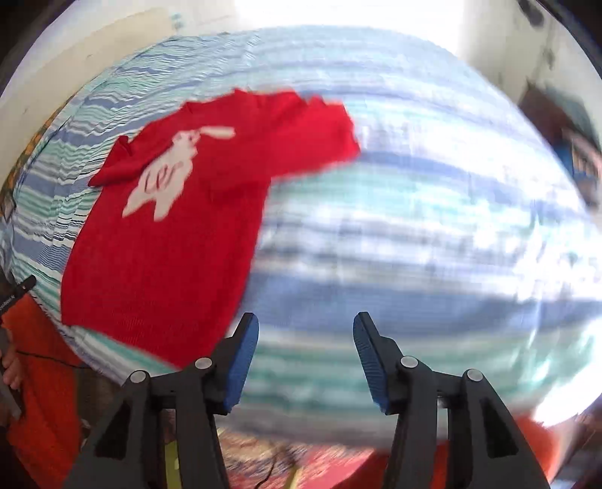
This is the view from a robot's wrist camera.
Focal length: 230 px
how far away is point column 376, row 339 from the camera in this shot
Roughly is fine.
=> 0.09 m
How far do you reckon point column 403, row 399 is from point column 447, row 227? Roughly is fine.
=> 0.22 m
Estimate the camera's range to point column 403, row 399. Roughly is fine.
=> 0.06 m
In three-dimensional space, how far apart are point column 312, row 191 and point column 342, row 438? Roughly is fine.
=> 0.25 m
Give me the range from the camera to point column 342, row 438. Roughly is fine.
=> 0.15 m
What's the distance from my viewpoint to point column 312, row 191? Roughly is fine.
=> 0.26 m
Report the depth value at point column 447, row 227. Roughly is fine.
=> 0.22 m
what is distance between point column 376, row 339 and point column 252, row 265
Roughly is fine.
=> 0.16 m
